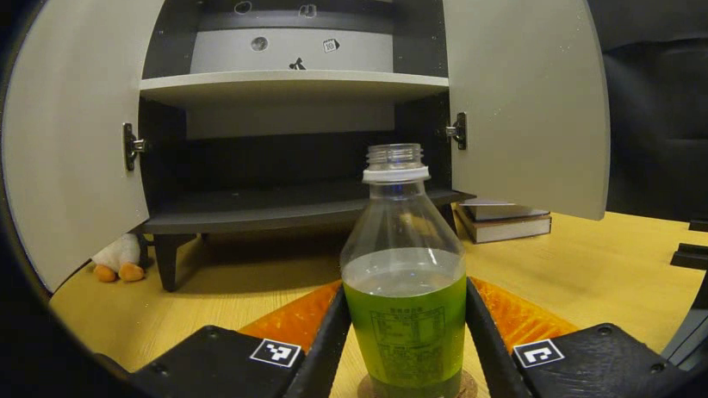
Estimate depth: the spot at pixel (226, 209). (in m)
Around 0.407m

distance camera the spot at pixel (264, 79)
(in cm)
Around 30.3cm

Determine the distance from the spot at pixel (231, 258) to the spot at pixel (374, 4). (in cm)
Around 76.2cm

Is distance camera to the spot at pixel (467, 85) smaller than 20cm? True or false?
False

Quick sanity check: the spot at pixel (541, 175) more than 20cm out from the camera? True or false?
True

